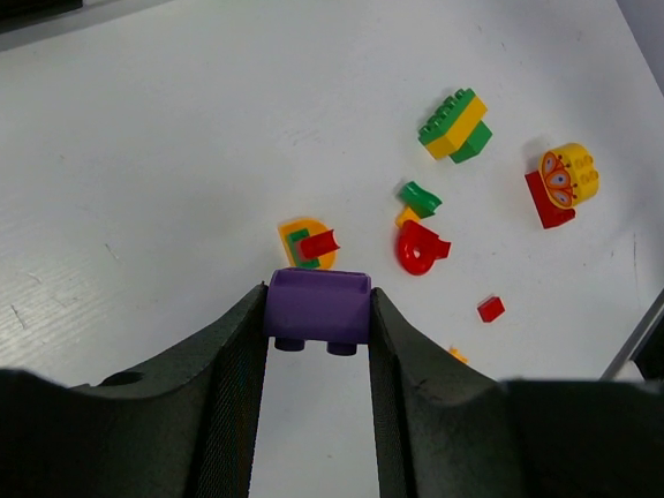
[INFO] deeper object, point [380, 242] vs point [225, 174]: point [380, 242]
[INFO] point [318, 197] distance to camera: 37.5 centimeters
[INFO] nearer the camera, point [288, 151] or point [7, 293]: point [7, 293]
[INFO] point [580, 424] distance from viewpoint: 3.1 centimeters
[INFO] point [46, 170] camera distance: 29.1 centimeters
